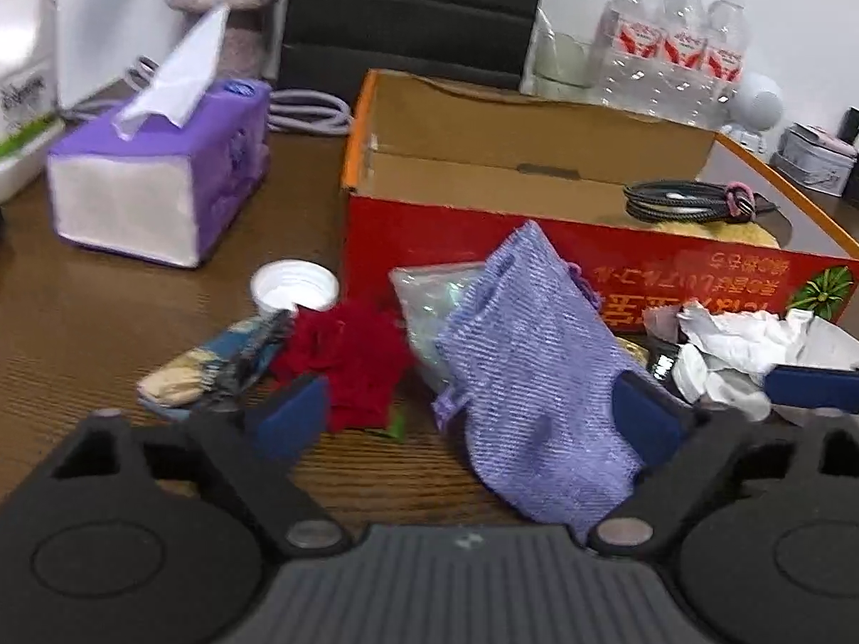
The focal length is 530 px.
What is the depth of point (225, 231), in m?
0.289
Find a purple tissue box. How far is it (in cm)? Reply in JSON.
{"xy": [161, 176], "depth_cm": 22.7}
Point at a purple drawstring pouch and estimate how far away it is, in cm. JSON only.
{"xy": [538, 377], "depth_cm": 19.2}
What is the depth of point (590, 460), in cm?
19.0
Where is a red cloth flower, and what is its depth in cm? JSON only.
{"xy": [346, 355], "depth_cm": 18.9}
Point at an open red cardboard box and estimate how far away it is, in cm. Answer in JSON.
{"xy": [427, 234], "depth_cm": 22.2}
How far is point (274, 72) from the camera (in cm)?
56.4
